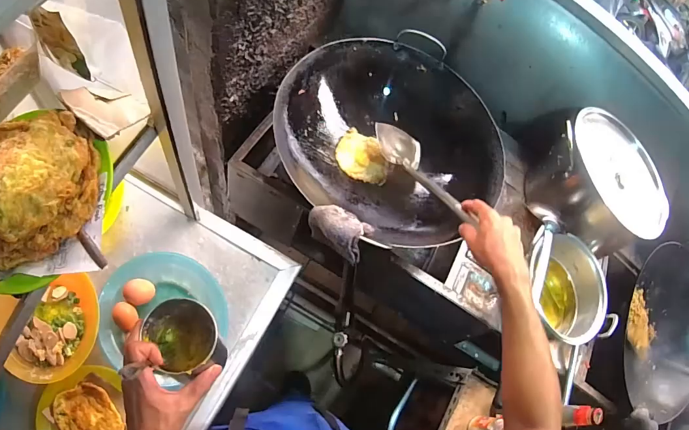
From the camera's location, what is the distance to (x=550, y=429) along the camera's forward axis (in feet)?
1.14

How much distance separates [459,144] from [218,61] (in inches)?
20.43

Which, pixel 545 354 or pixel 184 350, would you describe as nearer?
pixel 545 354

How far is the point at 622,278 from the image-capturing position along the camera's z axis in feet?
3.02

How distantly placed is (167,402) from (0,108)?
416 millimetres

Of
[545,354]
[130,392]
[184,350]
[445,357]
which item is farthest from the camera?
[445,357]

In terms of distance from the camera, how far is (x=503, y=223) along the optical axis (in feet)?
1.69

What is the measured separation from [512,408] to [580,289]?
1.549ft

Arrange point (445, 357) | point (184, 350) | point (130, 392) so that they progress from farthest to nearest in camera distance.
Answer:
point (445, 357), point (184, 350), point (130, 392)

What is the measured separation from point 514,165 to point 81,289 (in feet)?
3.23

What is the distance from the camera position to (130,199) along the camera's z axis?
655 millimetres

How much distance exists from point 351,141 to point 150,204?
430 millimetres

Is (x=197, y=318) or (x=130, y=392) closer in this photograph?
(x=130, y=392)

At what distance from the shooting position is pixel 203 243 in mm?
667

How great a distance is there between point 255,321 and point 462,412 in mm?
440

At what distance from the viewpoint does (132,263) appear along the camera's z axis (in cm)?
58.3

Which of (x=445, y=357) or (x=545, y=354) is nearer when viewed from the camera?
(x=545, y=354)

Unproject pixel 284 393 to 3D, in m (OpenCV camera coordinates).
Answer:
(-0.206, 0.642, 1.328)

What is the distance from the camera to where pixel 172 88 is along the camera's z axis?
36.5 cm

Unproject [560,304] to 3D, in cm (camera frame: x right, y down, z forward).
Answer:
(48.0, 18.2, 77.4)

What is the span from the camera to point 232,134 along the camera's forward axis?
0.78m

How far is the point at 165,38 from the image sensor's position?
11.85 inches

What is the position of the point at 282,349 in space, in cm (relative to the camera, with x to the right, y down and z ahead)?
(-21.2, 46.9, 133.2)
